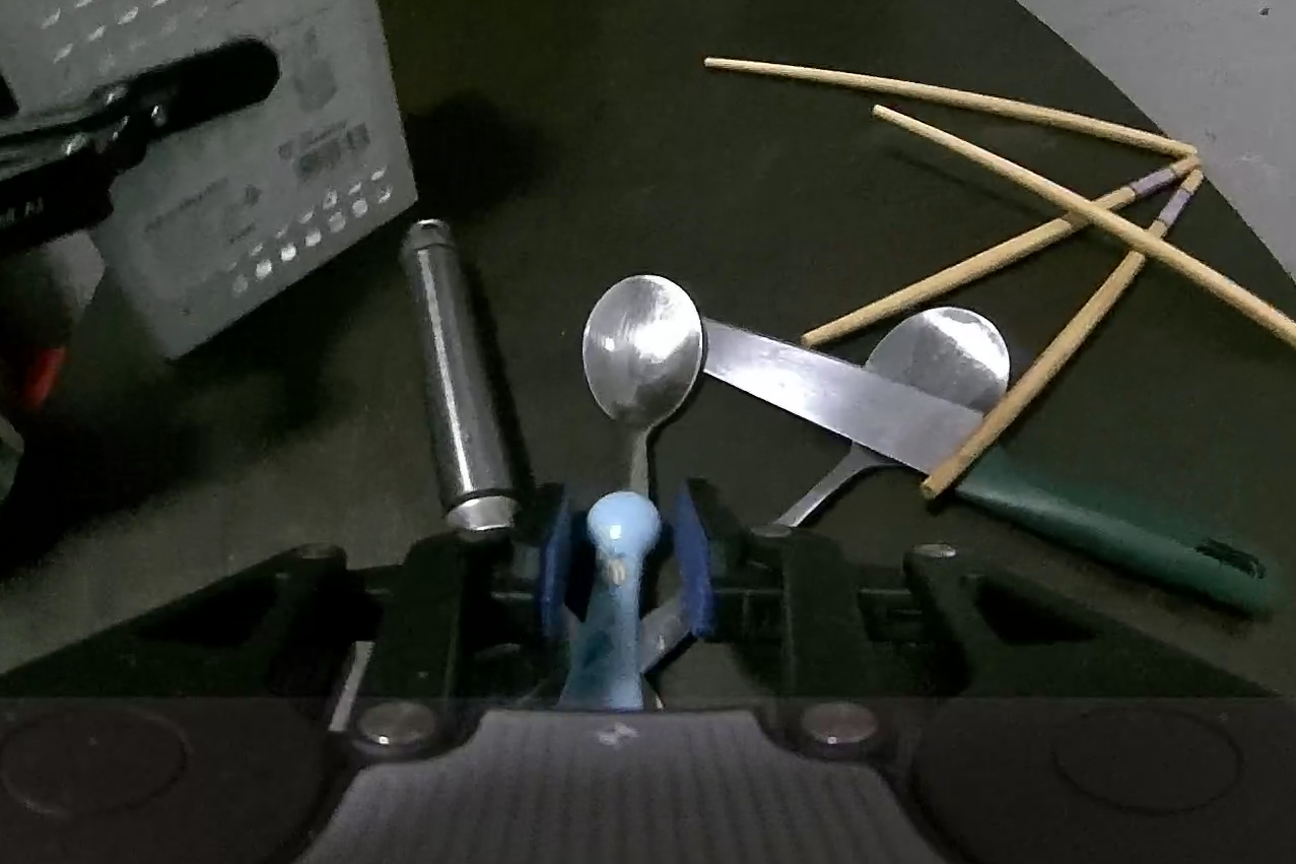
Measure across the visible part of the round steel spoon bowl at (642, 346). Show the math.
Actual size ≈ 3.1 cm
Opposite edges: (582, 354), (685, 401)
Size in pixels = √((685 − 582)² + (401 − 354)²) = 113 px
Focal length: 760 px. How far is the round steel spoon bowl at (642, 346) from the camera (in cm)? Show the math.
Distance from the camera = focal length × actual size / size in pixels = 760 × 3.1 / 113 = 20.8 cm
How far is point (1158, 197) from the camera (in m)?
0.255
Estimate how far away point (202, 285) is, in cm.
21.2
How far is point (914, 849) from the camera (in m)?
0.039
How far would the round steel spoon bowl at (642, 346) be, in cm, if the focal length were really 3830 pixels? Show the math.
Distance from the camera = focal length × actual size / size in pixels = 3830 × 3.1 / 113 = 105.1 cm
